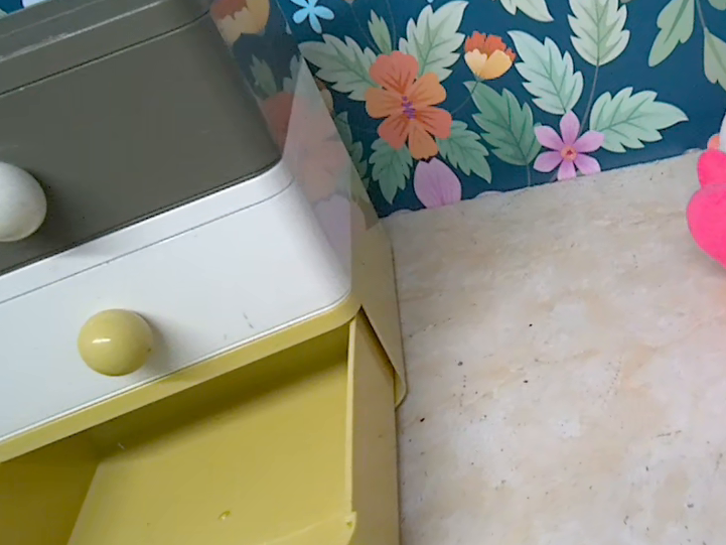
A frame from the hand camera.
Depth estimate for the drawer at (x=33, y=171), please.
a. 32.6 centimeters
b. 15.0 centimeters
a
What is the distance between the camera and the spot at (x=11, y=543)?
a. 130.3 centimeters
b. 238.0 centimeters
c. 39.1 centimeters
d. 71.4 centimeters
c
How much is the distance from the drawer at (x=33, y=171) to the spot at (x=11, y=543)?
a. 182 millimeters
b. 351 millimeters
a
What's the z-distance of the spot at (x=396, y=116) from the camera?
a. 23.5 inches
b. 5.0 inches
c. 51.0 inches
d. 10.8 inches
a
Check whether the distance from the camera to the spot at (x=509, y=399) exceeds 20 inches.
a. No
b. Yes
a
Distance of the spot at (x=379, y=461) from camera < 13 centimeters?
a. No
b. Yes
a
